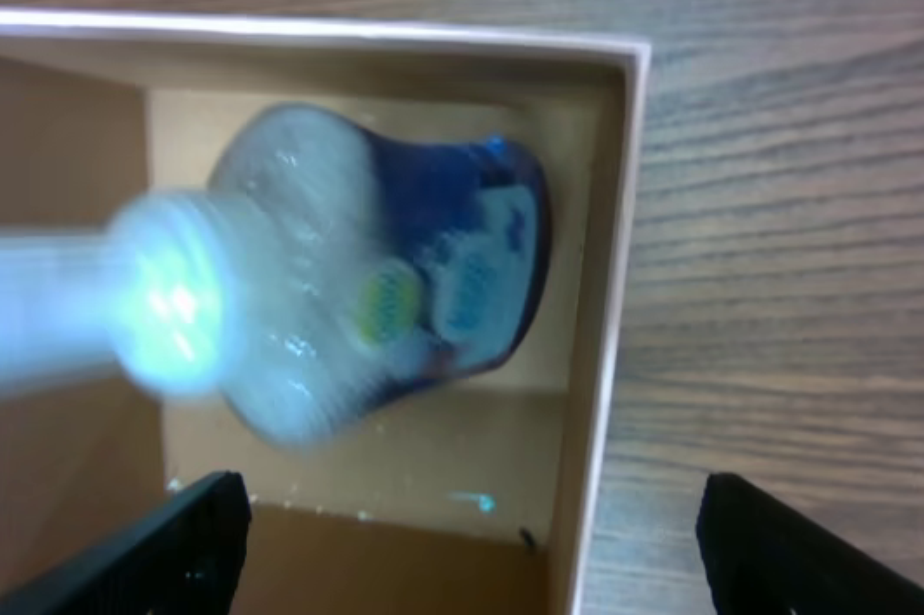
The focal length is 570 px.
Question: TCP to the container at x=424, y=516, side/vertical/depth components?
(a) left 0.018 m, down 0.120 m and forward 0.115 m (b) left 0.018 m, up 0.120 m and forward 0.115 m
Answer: a

